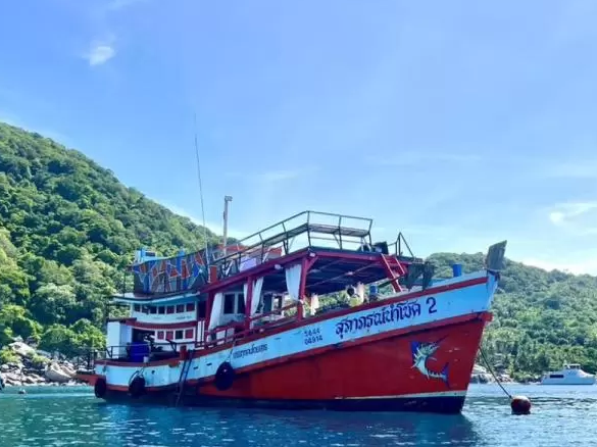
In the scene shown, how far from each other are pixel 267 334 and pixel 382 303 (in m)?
6.01

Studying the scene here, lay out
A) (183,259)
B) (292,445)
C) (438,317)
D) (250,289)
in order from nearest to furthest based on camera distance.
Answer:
(292,445) < (438,317) < (250,289) < (183,259)

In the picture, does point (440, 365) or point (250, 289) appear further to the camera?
point (250, 289)

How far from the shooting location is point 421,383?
88.7 feet

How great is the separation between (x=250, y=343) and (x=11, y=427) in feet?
34.8

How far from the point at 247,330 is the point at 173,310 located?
10017mm

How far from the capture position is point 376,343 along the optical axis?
27.4 metres

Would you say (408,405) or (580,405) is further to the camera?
(580,405)

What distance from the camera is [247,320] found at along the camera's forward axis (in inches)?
1289

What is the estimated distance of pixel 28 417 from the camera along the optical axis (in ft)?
104

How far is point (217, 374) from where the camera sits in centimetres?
3245

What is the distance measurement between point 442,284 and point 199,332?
1681 cm

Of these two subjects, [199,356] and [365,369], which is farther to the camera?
[199,356]

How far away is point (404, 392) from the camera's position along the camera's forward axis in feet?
89.6

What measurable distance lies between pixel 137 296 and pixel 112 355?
13.5ft

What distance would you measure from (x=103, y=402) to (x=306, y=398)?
19154mm

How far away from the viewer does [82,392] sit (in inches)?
2544

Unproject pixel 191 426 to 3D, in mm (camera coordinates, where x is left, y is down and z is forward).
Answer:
(4094, 7775, 25342)

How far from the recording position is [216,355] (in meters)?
33.2

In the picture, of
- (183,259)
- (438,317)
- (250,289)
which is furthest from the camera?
(183,259)

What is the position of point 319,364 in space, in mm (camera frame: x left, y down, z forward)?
(-930, 6140, 28682)

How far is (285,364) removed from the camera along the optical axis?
97.6 ft

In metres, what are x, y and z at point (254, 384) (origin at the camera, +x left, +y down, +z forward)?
(2.05, 7.58, 31.19)
